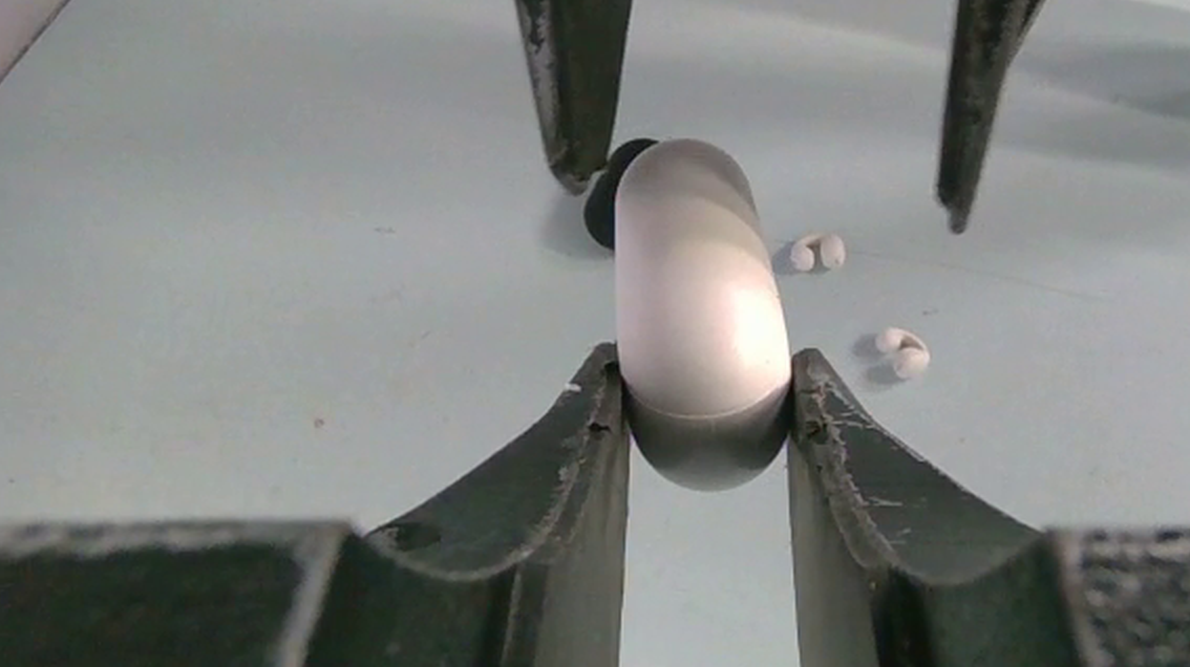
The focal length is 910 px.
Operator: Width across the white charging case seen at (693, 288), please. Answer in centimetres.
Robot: 2.4 cm
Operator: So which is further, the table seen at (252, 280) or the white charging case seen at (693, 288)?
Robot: the table
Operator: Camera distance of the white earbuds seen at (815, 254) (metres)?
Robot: 0.472 m
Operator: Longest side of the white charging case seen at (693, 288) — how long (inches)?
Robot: 2.2 in
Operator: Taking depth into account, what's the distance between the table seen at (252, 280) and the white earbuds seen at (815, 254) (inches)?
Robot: 11.0 in
